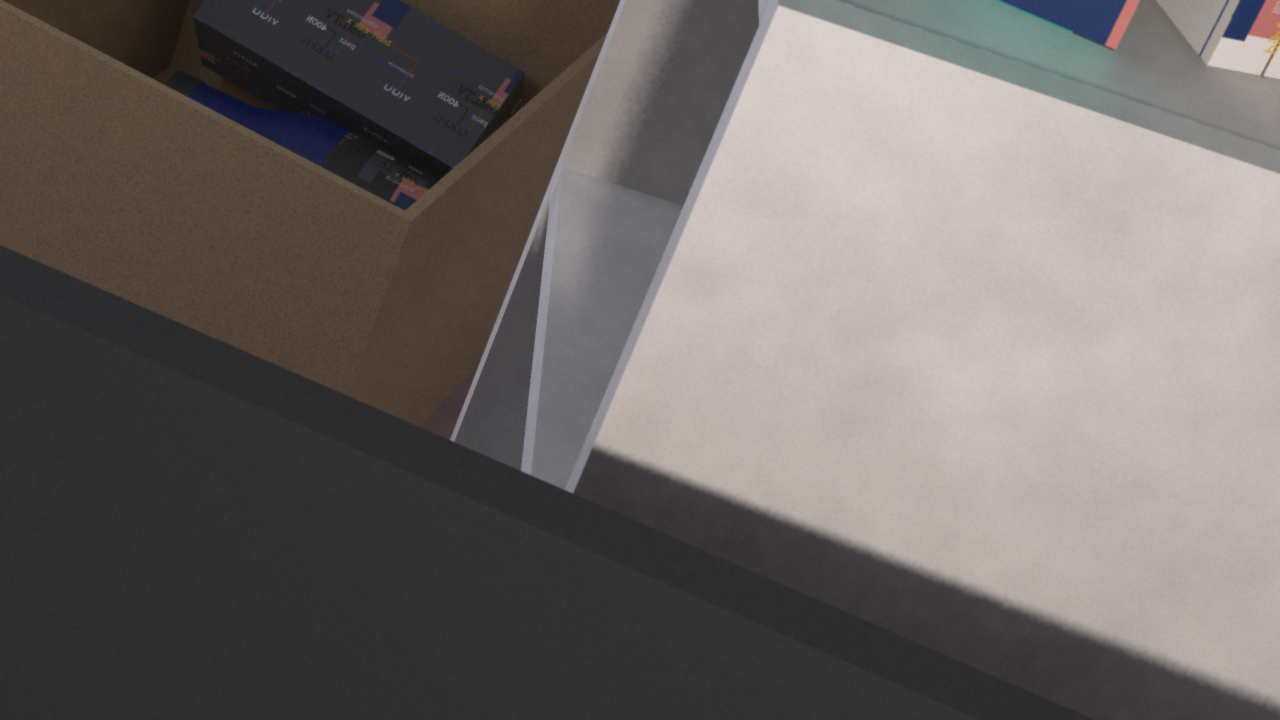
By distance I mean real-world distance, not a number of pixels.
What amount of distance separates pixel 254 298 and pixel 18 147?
5.65 inches

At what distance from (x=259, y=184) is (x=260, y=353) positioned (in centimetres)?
9.3

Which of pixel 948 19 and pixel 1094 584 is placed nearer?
pixel 948 19

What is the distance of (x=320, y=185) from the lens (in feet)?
4.639

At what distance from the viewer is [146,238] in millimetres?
1463

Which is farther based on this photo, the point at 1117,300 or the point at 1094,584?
the point at 1094,584

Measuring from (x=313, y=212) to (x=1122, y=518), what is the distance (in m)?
0.703

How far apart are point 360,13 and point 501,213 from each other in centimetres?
25.6

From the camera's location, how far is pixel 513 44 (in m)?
1.795

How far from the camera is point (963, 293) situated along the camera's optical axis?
29.75 inches

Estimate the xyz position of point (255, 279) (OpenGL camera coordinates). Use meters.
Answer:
(-0.192, 0.040, -1.450)

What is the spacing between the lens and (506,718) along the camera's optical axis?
0.737 meters

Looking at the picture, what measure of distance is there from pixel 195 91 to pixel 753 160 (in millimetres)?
1101

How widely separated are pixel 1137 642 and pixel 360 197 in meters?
0.673

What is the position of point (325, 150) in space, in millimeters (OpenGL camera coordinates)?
(-190, 127, -1760)

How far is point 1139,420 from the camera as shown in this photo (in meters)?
0.775

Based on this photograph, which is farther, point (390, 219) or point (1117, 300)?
point (390, 219)

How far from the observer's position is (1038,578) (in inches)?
31.67

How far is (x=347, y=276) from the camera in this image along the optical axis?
4.693ft

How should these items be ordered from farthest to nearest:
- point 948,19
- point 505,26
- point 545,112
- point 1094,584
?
point 505,26, point 545,112, point 1094,584, point 948,19

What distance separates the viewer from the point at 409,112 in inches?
69.38

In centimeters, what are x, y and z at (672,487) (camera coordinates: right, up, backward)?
(0.9, -3.5, -79.1)

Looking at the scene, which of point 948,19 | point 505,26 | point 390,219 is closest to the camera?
point 948,19
